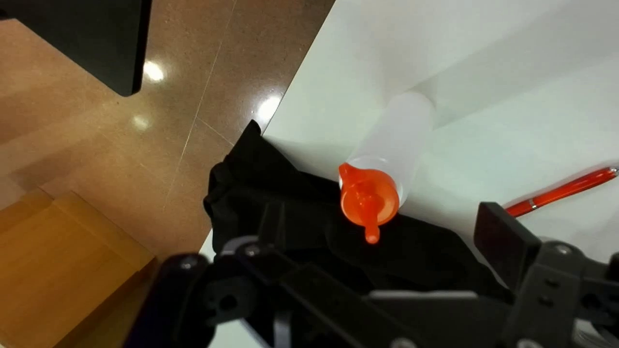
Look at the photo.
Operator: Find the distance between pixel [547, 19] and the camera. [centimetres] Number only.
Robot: 29.8
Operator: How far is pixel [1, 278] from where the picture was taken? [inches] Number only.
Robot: 77.1
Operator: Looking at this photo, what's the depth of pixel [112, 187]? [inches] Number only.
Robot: 85.7
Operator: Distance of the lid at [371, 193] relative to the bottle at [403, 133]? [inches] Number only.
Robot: 3.2
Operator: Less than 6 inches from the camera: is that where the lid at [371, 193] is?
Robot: No
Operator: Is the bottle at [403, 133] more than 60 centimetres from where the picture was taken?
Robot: No
